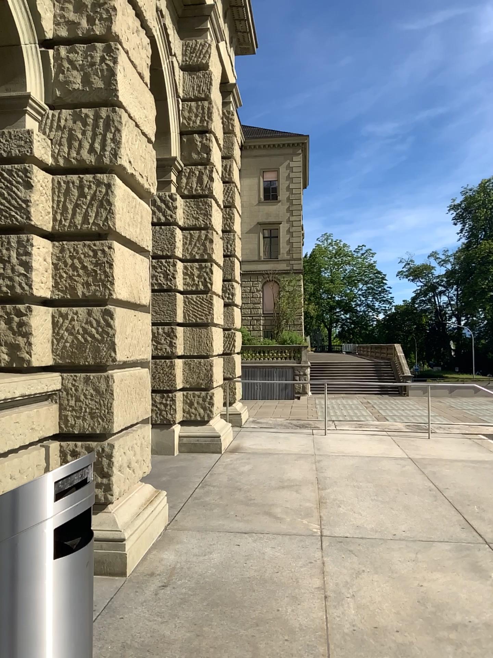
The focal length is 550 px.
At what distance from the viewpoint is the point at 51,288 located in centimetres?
412

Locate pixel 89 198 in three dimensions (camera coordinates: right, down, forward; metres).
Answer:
(-1.20, -0.95, 4.21)

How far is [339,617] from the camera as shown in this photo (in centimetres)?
328

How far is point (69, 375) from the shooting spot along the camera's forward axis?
4.12m

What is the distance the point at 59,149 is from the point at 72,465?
2.86m

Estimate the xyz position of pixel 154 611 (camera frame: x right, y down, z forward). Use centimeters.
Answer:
(-56, 178, 336)

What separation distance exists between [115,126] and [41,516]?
3.30 metres

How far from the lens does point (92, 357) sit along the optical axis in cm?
417

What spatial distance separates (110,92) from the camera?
423 cm

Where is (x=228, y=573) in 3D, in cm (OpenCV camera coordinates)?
(-12, 176, 383)

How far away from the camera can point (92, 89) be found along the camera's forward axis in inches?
167

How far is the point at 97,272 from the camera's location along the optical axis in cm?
417

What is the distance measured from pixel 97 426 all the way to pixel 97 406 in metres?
0.16

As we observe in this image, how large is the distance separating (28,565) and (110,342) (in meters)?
2.64

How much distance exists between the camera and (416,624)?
3.19m

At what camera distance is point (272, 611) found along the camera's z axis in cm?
334
